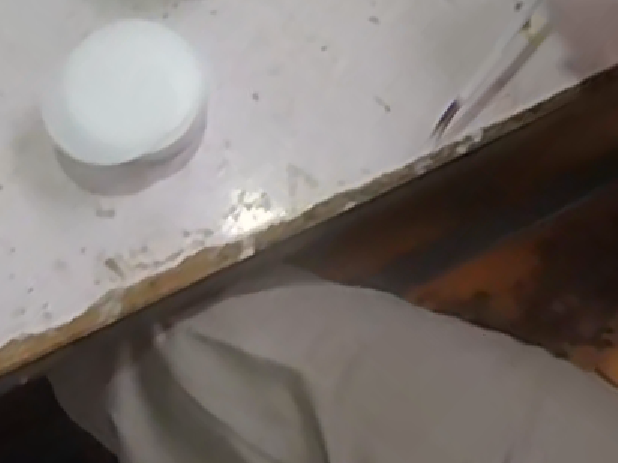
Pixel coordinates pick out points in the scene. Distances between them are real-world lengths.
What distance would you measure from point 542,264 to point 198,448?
0.776 metres

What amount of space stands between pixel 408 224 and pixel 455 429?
670 mm

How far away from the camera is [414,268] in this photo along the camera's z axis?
3.625 feet

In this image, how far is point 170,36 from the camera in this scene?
1.368ft

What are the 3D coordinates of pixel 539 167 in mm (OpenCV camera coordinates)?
(272, -77, 1111)

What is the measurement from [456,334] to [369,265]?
2.006 feet

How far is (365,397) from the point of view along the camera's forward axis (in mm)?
433

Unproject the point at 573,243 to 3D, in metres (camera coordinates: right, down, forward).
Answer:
(0.322, 0.014, 1.146)

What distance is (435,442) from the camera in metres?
0.428

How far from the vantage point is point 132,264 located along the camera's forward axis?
416 mm

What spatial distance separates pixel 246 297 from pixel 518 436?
14.3 cm

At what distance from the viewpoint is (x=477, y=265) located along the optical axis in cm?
113.1

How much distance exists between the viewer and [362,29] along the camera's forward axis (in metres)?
0.447

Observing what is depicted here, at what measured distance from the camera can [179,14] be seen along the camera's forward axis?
1.455ft

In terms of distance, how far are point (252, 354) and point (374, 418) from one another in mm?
64

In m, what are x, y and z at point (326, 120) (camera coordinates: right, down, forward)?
(0.008, -0.053, 0.437)

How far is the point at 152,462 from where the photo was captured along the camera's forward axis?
469 millimetres
